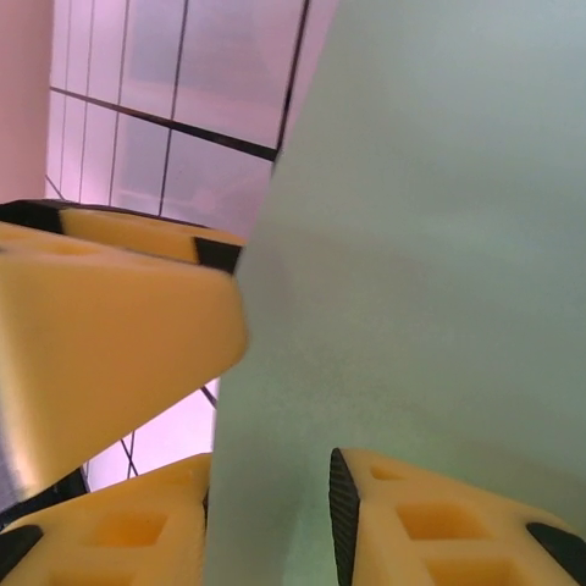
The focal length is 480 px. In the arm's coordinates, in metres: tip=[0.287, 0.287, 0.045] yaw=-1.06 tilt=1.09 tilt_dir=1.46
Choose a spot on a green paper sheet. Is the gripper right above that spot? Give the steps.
Green paper sheet: at (451, 269)
Spot straight below the gripper: (281, 476)
Error right in the image ≈ 0.019 m
Error up in the image ≈ 0.040 m
Image right, in the arm's axes = (cos(yaw), sin(yaw)) = (cos(-1.06), sin(-1.06)) = (0.489, -0.872)
Image up, in the arm's axes = (-sin(yaw), cos(yaw)) = (0.872, 0.489)
Move = error right × image right + error up × image up = 0.019 × (0.489, -0.872) + 0.040 × (0.872, 0.489) = (0.044, 0.003) m
Target = tip + move = (0.287, 0.287) + (0.044, 0.003) = (0.331, 0.290) m
Length of the move = √(0.044² + 0.003²) = 0.044 m
Lined up (within 0.02 m)? 0.044 ≥ 0.02, so no
